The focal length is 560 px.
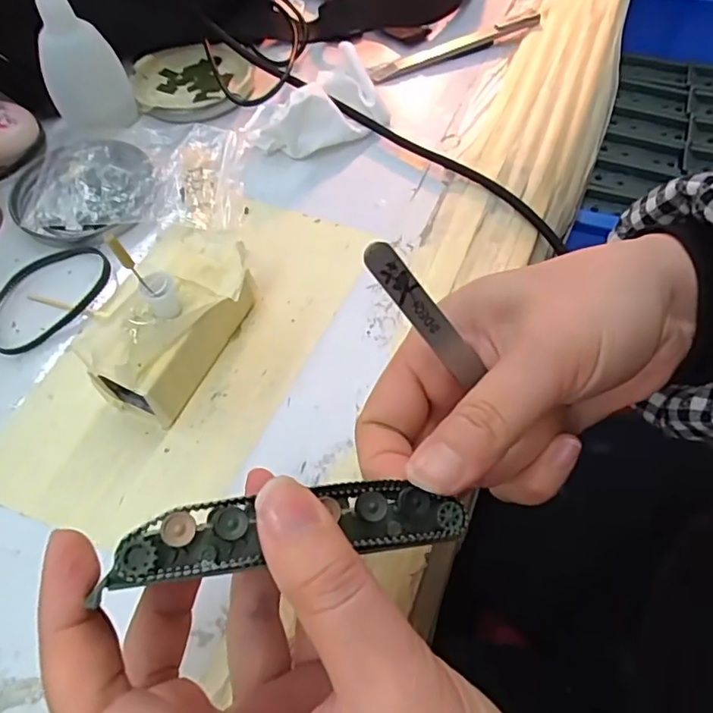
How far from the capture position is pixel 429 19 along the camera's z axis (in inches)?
15.88

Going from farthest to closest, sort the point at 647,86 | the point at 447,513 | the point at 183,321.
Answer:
the point at 647,86, the point at 183,321, the point at 447,513

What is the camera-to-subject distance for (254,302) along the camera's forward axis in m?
0.284

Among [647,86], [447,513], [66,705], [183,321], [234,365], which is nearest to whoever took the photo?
[66,705]

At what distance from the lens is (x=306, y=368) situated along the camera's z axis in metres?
0.263

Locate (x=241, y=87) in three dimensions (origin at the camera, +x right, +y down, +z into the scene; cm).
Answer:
(-7.4, -17.4, 36.4)

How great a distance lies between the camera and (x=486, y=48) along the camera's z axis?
0.390 m

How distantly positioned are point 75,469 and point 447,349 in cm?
17.0

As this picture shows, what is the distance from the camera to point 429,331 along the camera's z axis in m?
0.176

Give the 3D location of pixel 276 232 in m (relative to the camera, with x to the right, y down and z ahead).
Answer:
(-0.044, -0.069, 0.311)

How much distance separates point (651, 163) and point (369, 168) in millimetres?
376

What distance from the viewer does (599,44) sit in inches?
14.70

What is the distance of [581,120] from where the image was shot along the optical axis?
34.3 cm

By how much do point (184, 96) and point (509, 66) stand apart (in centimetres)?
21.8

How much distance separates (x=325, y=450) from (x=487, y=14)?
0.379 m

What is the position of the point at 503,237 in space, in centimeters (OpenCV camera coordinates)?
(7.8, -6.3, 29.9)

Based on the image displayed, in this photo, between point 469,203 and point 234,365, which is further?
point 469,203

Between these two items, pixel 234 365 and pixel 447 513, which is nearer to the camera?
pixel 447 513

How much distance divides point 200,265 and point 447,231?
5.17 inches

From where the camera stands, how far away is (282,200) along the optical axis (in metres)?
0.323

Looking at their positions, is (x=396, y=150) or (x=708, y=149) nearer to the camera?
(x=396, y=150)

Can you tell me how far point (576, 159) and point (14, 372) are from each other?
1.063 ft

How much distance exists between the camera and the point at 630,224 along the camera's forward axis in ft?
0.762
